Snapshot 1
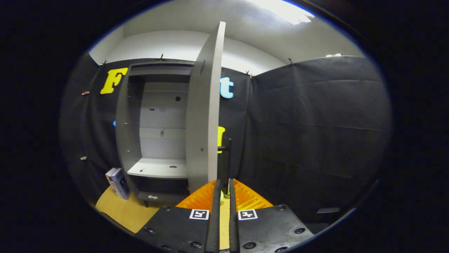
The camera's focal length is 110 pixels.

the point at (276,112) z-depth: 1.020 m
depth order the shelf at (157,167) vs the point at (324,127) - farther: the point at (324,127)
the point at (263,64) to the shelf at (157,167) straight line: 2.078 m
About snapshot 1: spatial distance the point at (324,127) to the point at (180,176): 0.962 m
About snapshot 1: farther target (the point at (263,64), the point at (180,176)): the point at (263,64)
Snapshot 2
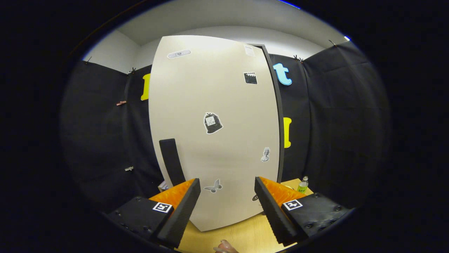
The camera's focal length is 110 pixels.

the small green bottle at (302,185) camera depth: 0.490 m
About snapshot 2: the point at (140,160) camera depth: 0.728 m
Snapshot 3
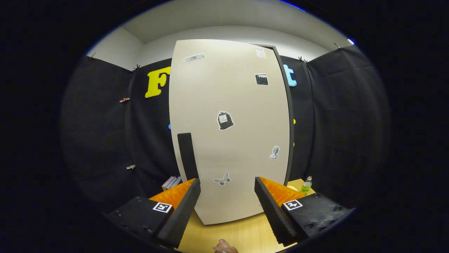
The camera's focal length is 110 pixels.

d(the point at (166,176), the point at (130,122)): 0.605 m
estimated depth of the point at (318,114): 0.902 m
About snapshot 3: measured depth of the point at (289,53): 0.934 m
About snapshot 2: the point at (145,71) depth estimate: 0.744 m
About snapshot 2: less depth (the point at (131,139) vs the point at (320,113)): the point at (131,139)
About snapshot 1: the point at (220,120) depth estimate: 1.204 m
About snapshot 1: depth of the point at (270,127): 1.064 m
